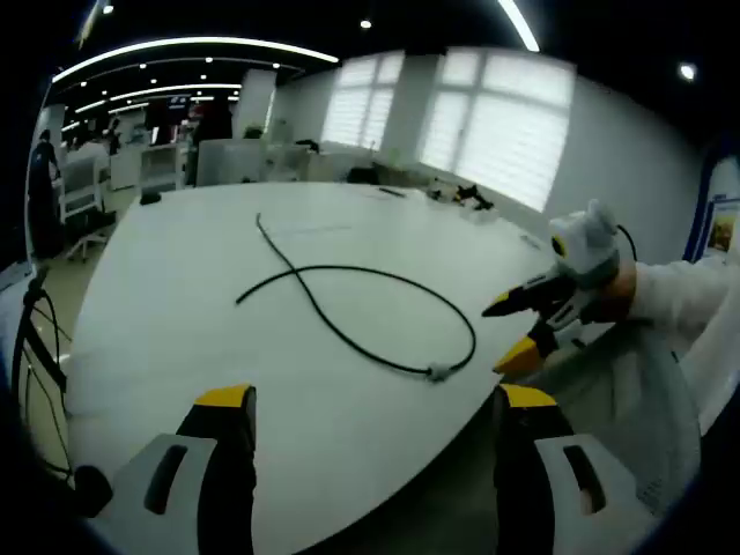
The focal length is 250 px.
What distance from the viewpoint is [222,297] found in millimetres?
340

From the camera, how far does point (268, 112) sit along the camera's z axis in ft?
14.644

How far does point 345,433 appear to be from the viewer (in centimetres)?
22.0

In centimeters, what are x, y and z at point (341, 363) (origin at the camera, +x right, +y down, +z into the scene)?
(-4.1, 10.9, 30.1)

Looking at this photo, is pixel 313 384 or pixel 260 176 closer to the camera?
pixel 313 384

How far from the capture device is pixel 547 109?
1.453 m

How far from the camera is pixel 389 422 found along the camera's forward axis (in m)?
0.241

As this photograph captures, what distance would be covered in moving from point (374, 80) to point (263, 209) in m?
3.417

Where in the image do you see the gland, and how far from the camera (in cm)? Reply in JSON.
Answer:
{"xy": [439, 371], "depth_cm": 30.7}

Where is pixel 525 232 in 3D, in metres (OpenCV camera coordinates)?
(1.168, -0.358, 1.597)

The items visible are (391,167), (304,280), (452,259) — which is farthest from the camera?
(391,167)

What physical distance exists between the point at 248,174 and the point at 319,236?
996 millimetres

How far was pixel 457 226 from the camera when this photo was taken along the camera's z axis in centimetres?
109.6

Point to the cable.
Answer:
(304, 281)

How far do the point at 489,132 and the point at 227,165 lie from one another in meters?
2.385

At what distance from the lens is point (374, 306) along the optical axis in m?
0.421

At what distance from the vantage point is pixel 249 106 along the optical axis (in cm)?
375.7

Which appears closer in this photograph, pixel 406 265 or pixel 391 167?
pixel 406 265

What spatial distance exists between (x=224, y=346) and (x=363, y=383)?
186 millimetres
